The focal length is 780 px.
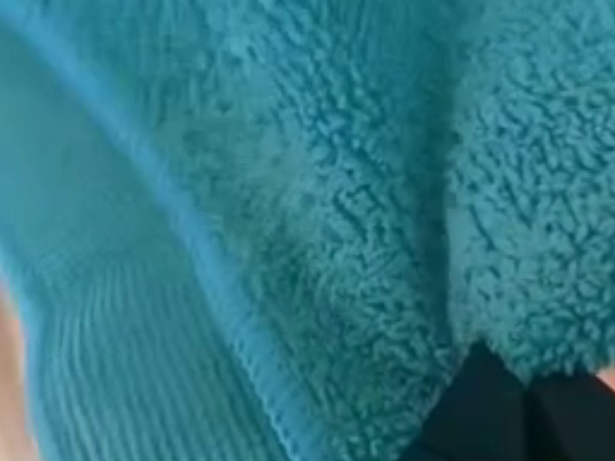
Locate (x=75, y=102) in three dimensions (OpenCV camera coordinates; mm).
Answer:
(-34, -20, 125)

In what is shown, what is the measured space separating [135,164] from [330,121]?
31 mm

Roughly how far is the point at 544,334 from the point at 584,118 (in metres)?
0.03

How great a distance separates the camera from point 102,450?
0.12 metres

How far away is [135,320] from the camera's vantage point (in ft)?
0.39

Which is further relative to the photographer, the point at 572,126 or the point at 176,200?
the point at 176,200

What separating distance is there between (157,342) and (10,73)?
0.05m

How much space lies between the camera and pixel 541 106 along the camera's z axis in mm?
101

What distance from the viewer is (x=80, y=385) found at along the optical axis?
4.67 inches

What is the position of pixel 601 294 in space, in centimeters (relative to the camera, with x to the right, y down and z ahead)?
(3.8, 0.8, 9.5)

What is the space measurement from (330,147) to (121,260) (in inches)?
1.42

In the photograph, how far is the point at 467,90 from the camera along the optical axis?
4.16 inches

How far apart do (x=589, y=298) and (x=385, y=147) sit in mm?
35

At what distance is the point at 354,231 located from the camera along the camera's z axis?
10.9 cm

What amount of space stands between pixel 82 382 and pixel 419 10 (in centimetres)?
7.2

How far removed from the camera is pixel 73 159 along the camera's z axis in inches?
4.95

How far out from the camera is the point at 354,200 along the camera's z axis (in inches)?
4.32

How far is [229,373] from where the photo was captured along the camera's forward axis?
114 millimetres

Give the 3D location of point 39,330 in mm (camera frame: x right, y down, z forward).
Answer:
(-39, 15, 123)

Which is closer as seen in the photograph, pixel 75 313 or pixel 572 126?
pixel 572 126
